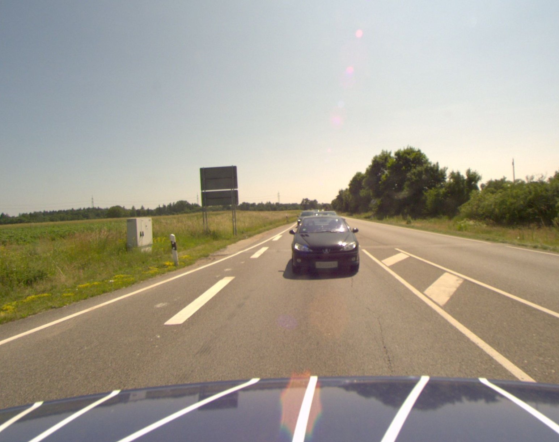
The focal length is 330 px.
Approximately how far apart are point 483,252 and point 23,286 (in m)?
13.9

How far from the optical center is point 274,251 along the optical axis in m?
13.5

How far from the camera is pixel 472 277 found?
719 cm

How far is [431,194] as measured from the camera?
31622 millimetres

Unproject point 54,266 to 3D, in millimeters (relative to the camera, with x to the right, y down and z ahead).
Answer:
(-6661, 1359, 10766)

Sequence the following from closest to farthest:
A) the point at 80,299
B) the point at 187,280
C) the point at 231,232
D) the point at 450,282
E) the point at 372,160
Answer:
the point at 450,282, the point at 80,299, the point at 187,280, the point at 231,232, the point at 372,160

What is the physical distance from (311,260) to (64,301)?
5041 millimetres

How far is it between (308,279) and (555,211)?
16.4m

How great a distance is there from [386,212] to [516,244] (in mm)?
39042

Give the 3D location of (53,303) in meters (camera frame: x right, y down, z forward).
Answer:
(-4.34, 1.58, 7.00)

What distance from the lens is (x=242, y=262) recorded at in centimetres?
1118

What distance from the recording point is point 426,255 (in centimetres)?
1062

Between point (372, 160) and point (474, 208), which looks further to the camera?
point (372, 160)

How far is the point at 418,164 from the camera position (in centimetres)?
4470

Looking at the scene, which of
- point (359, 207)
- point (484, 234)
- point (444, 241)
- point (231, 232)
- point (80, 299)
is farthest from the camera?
point (359, 207)

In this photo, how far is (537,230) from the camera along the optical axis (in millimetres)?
16106

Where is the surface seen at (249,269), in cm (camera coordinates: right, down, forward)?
(-81, 138, 975)

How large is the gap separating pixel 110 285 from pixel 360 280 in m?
5.90

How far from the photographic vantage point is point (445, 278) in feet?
23.7

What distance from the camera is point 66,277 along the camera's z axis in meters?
10.1

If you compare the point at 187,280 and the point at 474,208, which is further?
the point at 474,208

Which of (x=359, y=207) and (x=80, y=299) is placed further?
(x=359, y=207)

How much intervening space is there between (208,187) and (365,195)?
5198cm
